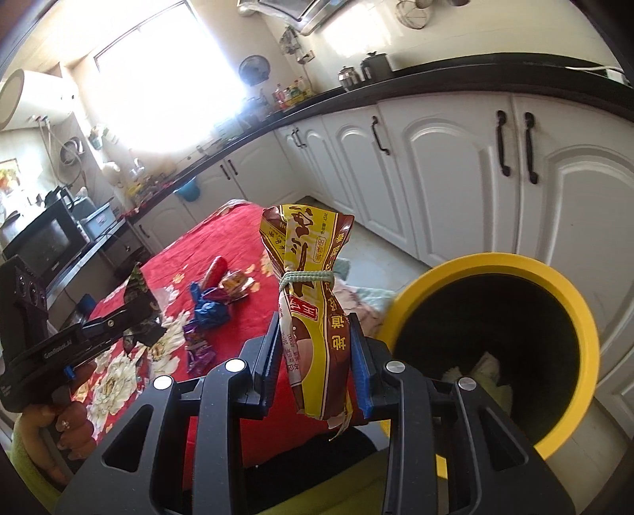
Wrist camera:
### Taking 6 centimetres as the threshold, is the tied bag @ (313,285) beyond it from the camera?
Yes.

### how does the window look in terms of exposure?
blown out to white

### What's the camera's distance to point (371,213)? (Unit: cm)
105.8 centimetres.

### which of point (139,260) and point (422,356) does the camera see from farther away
Point (139,260).

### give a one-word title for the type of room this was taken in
kitchen

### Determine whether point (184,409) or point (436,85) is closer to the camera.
Point (184,409).

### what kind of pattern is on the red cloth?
pale flowers and leaves

